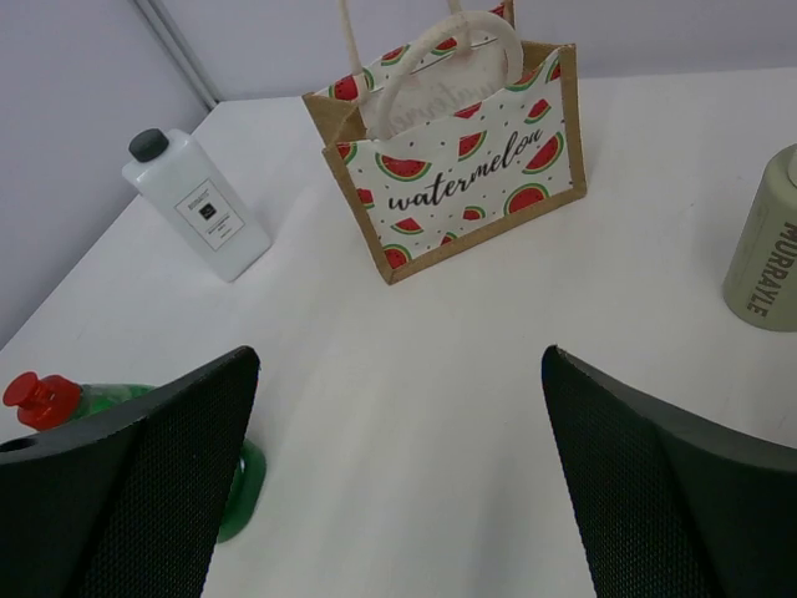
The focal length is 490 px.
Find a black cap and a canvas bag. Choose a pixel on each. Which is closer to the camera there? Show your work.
Black cap: pixel (151, 142), depth ~ 45.5 cm
Canvas bag: pixel (452, 137), depth ~ 38.8 cm
Comparison: 38.8 < 45.5
Closer to the camera: canvas bag
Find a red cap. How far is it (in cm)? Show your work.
Position in the image: (47, 401)
Opposite edges: (28, 424), (53, 375)
Span in the image = sqrt((53 - 28)**2 + (424 - 375)**2) = 55 px
True span ~ 2.9 cm
Distance from the camera = focal length * true span / span in the image = 490 * 2.9 / 55 = 25.8 cm
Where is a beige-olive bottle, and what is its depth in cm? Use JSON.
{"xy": [760, 289], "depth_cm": 33.6}
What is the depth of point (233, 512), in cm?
37.8
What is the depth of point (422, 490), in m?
0.360
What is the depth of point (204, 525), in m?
0.113
